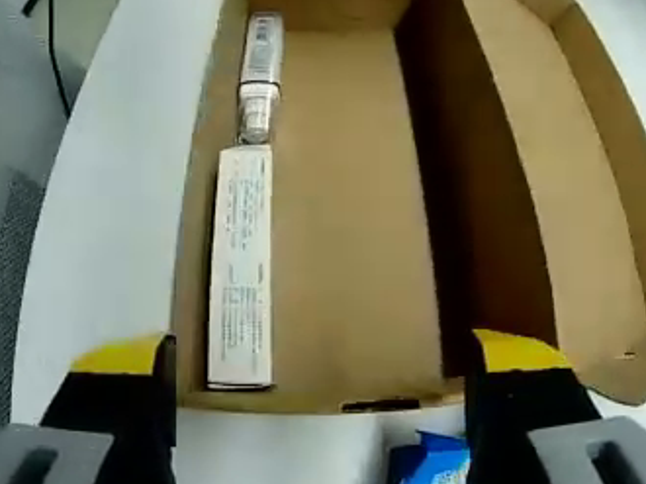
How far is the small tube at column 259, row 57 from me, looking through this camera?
Roughly 269 mm.
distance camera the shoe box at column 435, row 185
Roughly 265 mm.
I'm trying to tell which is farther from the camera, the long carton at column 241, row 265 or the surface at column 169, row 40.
The surface at column 169, row 40.
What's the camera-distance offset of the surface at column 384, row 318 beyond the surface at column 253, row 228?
Roughly 48 mm.
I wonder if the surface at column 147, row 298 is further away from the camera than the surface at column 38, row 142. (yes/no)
No.
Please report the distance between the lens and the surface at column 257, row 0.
Roughly 281 mm.
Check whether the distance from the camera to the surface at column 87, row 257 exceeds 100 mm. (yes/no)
Yes.
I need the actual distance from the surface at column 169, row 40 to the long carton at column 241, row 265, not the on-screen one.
Roughly 251 mm.
